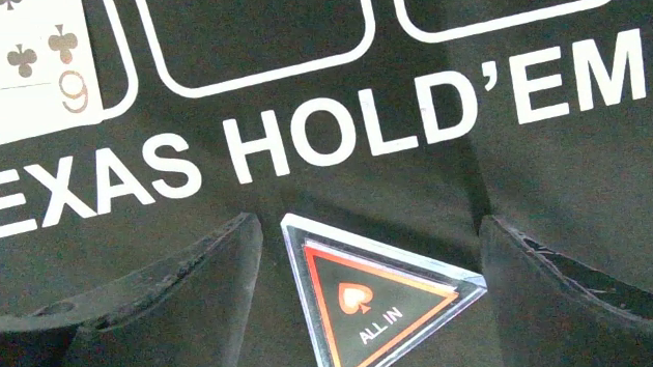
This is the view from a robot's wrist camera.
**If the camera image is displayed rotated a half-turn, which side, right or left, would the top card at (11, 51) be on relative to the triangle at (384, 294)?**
Right.

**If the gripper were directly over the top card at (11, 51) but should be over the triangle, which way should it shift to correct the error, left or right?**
Right.

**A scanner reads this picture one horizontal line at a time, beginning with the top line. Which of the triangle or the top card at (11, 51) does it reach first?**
The top card.

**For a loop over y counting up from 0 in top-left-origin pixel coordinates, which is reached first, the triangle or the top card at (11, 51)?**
The top card.

